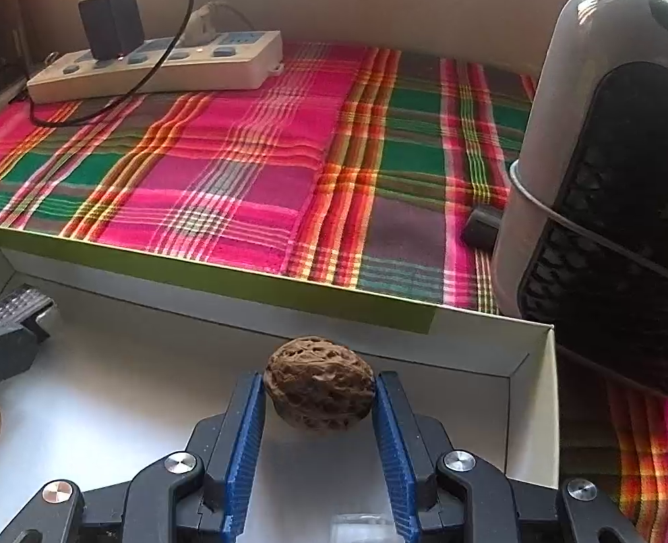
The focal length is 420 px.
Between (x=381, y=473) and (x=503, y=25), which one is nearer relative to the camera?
(x=381, y=473)

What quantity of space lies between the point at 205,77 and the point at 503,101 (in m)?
0.231

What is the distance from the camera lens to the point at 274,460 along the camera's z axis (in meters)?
0.122

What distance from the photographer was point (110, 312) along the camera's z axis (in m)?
0.156

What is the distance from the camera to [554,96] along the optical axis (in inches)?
3.77

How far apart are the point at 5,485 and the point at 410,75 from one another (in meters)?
0.368

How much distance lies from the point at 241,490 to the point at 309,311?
66 mm

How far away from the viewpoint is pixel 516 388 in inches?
5.06

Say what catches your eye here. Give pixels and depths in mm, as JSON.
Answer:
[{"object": "white tray", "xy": [155, 359], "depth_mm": 143}, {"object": "wrinkled walnut", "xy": [318, 382], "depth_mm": 105}]

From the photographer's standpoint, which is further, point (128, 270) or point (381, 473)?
point (128, 270)

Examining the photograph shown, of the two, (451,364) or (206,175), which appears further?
(206,175)

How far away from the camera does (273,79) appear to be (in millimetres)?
301

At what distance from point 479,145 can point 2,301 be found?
26.9cm

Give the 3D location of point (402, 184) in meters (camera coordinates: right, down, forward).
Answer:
(0.036, -0.045, 0.210)

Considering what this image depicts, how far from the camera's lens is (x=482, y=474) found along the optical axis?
71 mm

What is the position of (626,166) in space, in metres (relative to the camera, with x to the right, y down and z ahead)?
(0.076, -0.027, 0.086)

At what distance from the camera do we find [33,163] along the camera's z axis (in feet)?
0.791

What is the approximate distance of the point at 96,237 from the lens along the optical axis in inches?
7.31
